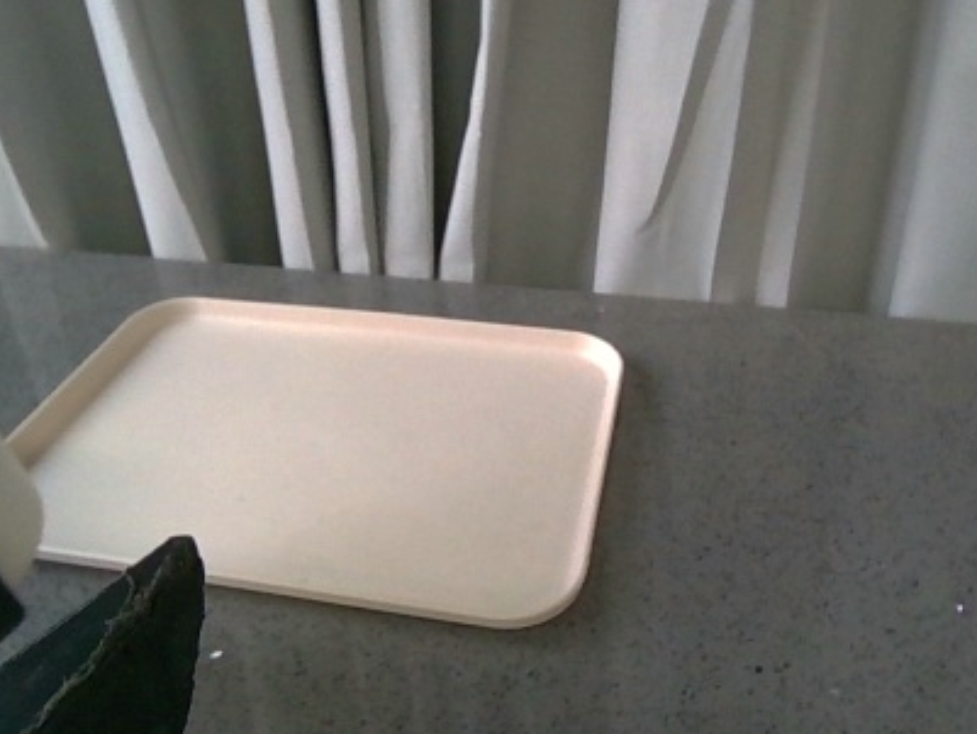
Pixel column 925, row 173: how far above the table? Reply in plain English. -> It's 9.5 centimetres up.
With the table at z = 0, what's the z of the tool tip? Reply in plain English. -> The drop is 24.0 centimetres.
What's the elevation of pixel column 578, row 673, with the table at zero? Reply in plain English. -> It's 0.0 centimetres up.
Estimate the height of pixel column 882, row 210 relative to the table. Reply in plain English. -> It's 6.2 centimetres up.
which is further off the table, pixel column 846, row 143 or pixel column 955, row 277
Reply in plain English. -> Pixel column 846, row 143 is higher.
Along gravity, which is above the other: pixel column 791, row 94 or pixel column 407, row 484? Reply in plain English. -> Pixel column 791, row 94 is higher.
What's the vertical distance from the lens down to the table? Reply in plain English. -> It's 31.4 centimetres up.
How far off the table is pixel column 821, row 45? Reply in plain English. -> It's 16.7 centimetres up.
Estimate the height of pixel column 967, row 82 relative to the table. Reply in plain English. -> Its height is 15.3 centimetres.
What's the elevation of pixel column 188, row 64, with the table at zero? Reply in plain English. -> Its height is 13.3 centimetres.
